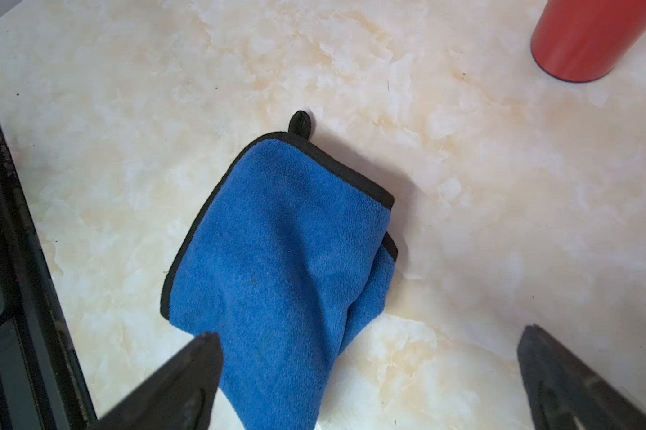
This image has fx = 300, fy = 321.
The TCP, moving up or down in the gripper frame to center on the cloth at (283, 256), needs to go 4 centimeters down.
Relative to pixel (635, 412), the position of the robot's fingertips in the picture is higher.
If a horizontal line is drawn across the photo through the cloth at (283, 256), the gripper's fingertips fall below it.
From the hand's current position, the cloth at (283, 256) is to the left.
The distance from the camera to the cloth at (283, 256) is 19 centimeters.
